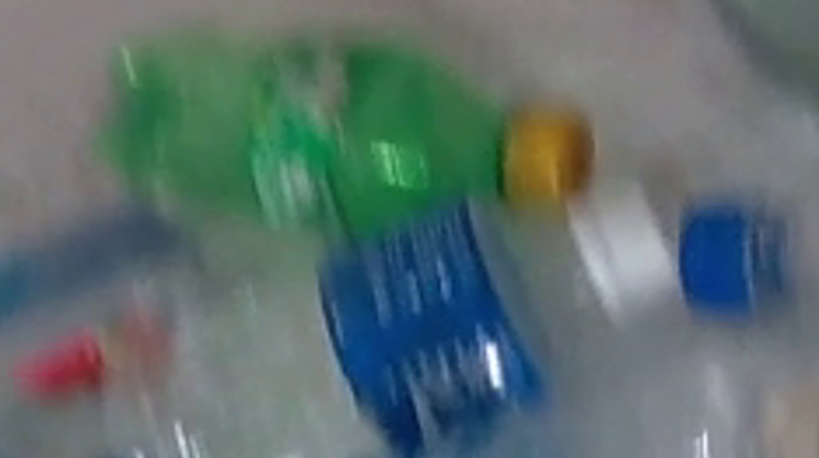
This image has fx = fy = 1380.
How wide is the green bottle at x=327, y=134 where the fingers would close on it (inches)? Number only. 2
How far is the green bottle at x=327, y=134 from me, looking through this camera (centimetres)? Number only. 40
